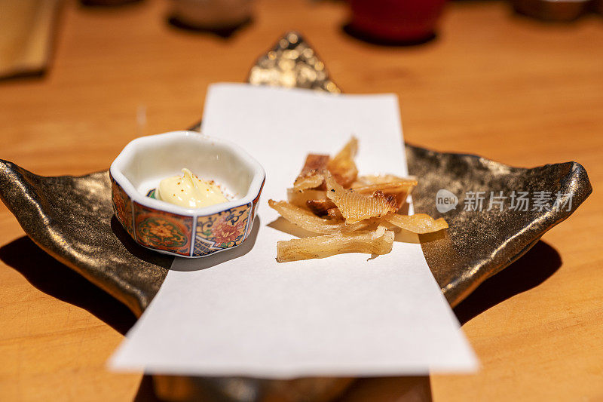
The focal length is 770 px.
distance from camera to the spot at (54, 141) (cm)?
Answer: Depth: 44.6 centimeters.
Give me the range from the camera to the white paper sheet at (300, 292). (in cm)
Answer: About 30.7 centimeters from the camera.
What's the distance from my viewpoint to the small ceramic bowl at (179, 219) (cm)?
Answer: Estimated at 30.6 centimeters.
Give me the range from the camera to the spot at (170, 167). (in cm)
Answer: Somewhere near 35.8 centimeters.
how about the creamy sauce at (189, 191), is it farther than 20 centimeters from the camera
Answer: Yep.
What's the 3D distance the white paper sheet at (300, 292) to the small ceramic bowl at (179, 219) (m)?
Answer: approx 0.057 meters
